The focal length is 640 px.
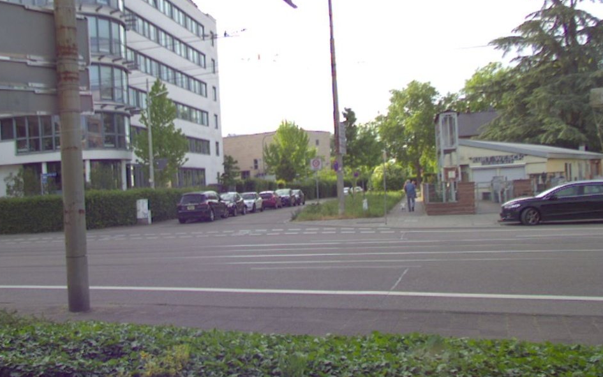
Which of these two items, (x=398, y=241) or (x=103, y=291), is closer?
(x=103, y=291)

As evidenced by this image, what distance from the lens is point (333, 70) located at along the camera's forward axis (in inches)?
1224

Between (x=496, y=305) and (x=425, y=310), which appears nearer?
(x=425, y=310)

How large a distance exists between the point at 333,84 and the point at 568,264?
64.7ft

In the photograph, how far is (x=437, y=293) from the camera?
34.3 ft

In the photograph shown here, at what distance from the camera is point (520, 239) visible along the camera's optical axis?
59.6 feet

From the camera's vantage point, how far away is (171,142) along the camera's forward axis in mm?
40761

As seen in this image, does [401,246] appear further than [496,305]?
Yes

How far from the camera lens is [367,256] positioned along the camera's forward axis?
1547 centimetres

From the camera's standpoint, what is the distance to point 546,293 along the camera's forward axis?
10182 millimetres

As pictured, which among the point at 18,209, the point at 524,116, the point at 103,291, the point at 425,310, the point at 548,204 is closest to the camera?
the point at 425,310

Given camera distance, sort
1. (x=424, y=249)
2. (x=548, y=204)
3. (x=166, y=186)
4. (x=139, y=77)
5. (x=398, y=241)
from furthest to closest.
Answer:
(x=139, y=77) → (x=166, y=186) → (x=548, y=204) → (x=398, y=241) → (x=424, y=249)

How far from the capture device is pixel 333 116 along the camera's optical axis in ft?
102

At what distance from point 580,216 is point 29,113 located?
68.6 feet

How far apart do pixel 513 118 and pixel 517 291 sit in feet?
238

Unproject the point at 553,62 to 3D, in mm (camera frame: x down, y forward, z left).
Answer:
(-14170, 79338, -28665)

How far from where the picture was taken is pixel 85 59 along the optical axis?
943cm

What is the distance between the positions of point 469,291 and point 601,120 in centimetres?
6688

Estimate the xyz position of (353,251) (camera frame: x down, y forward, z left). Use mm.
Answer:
(1581, 16765, -1274)

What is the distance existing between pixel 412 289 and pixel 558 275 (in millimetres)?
2669

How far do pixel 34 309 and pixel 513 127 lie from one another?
72792 mm

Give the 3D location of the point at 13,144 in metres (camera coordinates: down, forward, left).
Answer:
(-2.83, 39.65, 18.94)

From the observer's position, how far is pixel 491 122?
80.3 metres
